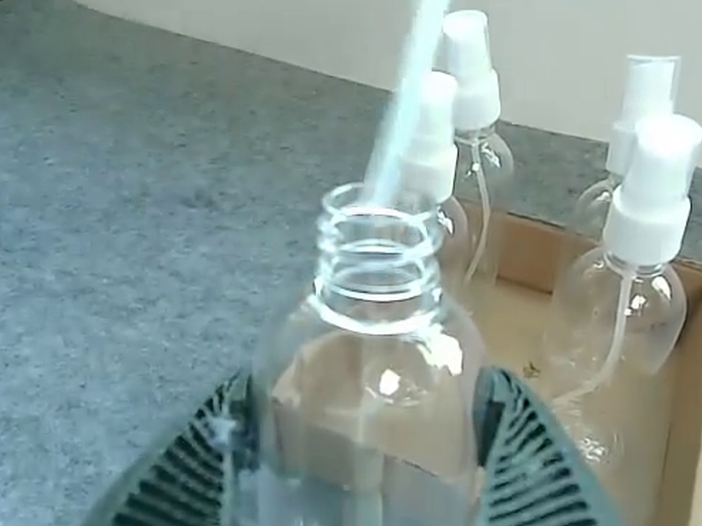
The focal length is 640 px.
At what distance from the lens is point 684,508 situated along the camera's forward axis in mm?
208

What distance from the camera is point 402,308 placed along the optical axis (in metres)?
0.101

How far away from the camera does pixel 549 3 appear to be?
434 millimetres

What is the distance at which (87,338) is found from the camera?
319 millimetres

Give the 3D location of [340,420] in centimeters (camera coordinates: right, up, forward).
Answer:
(-0.2, -2.5, 10.1)

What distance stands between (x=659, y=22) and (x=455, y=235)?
262 millimetres

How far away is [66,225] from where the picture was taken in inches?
15.33

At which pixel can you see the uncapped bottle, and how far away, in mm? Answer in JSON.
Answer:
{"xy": [371, 305], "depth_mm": 101}

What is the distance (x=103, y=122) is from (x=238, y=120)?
96 mm

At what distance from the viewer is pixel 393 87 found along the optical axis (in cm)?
53.0

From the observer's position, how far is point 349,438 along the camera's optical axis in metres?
0.102

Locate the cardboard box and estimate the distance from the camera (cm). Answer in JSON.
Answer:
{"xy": [699, 390], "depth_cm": 24.8}

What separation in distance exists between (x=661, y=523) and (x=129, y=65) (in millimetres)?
522

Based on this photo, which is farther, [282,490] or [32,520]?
[32,520]

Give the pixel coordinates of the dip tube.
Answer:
(409, 62)

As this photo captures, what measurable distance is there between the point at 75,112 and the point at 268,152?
0.517 ft

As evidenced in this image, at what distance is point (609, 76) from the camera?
0.438m

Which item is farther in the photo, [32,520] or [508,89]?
[508,89]

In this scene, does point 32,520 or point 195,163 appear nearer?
point 32,520

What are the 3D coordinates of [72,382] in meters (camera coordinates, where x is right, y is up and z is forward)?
(-0.124, -0.053, 0.298)
